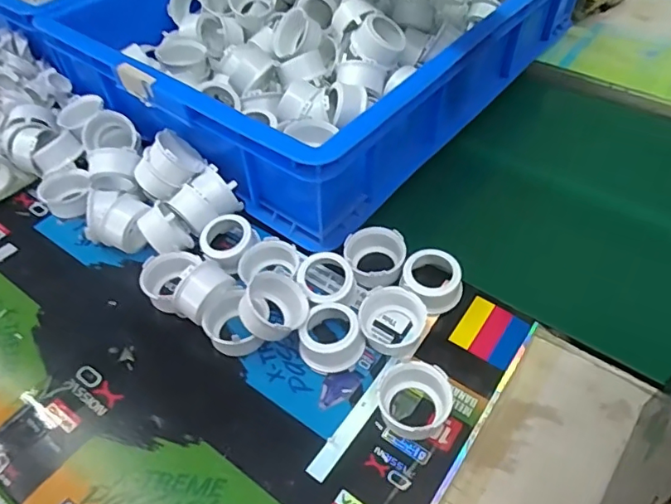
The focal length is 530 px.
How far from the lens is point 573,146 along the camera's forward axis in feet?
2.312

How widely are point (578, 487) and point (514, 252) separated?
17.77 inches

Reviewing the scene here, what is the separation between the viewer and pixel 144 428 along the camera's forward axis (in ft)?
1.270

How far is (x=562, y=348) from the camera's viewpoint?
1.401ft

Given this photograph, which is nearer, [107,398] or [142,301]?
[107,398]

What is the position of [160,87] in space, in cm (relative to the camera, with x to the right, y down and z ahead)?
(-16.0, -15.0, 48.0)

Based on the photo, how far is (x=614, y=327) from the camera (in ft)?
2.436

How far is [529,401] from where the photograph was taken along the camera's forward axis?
40.1 cm

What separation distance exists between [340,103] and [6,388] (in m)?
0.364

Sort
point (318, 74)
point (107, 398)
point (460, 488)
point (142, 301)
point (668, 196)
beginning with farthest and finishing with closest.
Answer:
point (668, 196) → point (318, 74) → point (142, 301) → point (107, 398) → point (460, 488)

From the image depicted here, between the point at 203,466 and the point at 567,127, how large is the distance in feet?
1.983

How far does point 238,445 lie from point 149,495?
66 mm

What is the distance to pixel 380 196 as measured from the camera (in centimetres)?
52.4

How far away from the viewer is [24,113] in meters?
0.584

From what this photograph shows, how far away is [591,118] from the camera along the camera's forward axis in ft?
2.251

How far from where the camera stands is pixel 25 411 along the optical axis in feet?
1.307

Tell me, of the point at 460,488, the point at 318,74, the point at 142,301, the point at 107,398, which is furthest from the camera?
the point at 318,74

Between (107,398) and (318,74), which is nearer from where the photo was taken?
(107,398)

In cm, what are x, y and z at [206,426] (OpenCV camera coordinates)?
(-9.6, 13.0, 39.3)

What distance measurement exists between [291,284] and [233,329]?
0.072 meters

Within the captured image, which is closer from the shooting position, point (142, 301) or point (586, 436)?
point (586, 436)

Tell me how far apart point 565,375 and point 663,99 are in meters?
0.450

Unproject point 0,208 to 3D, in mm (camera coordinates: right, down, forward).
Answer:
(-353, -46, 555)
